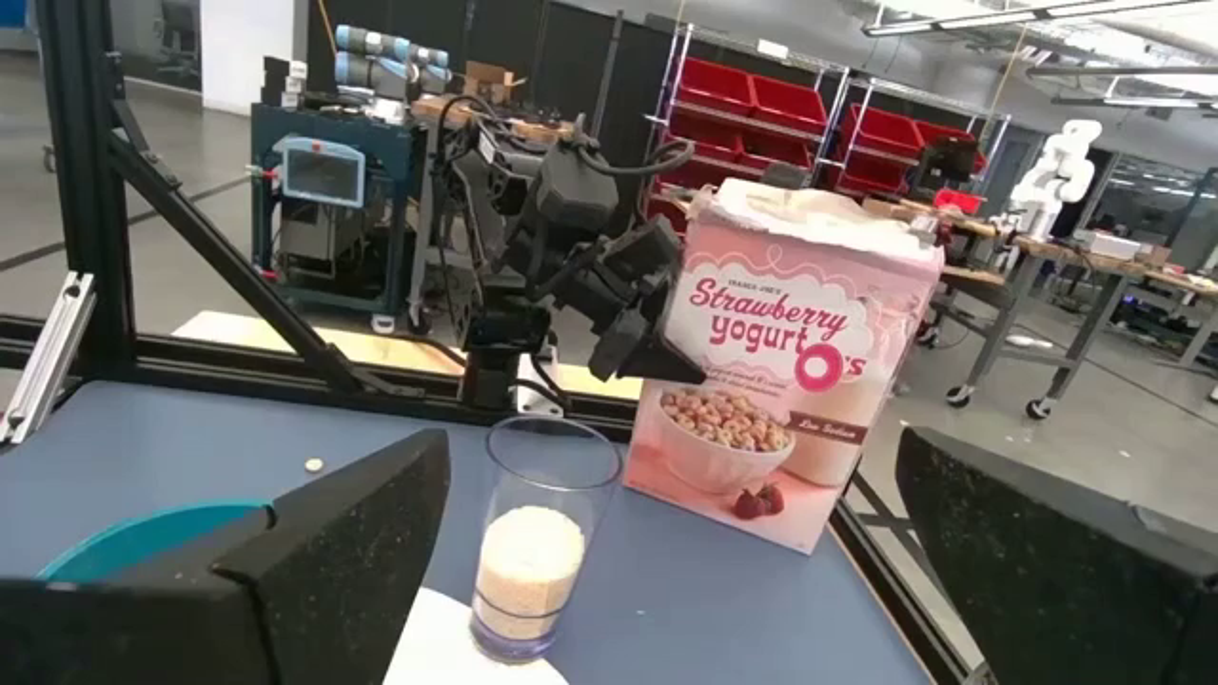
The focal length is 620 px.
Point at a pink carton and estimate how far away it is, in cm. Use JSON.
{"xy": [809, 274], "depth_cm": 48.4}
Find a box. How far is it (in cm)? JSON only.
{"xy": [491, 82], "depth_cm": 285.9}
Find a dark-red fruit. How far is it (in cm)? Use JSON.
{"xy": [750, 507], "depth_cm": 56.6}
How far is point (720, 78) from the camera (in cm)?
412.2
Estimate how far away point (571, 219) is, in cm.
46.7
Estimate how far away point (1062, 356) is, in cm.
338.4
